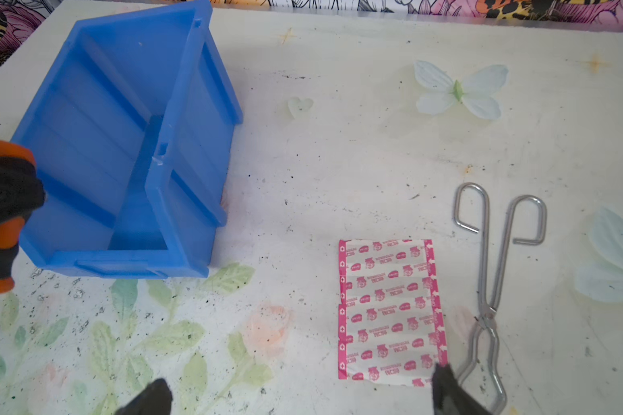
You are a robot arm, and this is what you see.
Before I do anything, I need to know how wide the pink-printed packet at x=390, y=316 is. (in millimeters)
approximately 87 millimeters

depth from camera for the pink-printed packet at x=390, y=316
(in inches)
approximately 9.2 inches

